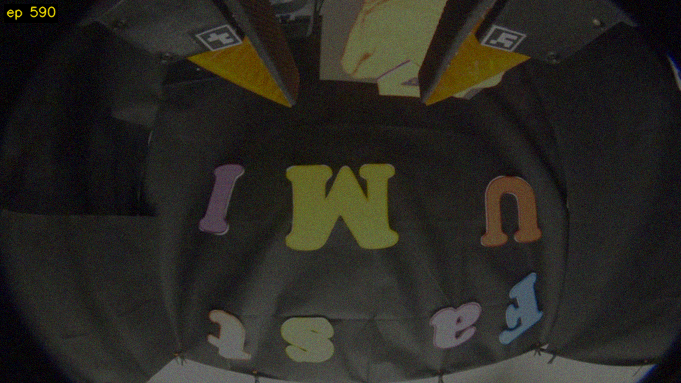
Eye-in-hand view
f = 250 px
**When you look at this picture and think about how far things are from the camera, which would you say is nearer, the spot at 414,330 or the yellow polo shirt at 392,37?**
yellow polo shirt at 392,37

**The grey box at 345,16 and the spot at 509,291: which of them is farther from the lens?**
spot at 509,291

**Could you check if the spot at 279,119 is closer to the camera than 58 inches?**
yes

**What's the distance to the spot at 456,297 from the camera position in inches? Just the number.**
29.9

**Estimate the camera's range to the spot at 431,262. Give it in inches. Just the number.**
30.5

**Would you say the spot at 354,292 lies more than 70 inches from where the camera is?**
no

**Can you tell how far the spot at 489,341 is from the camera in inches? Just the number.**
28.5

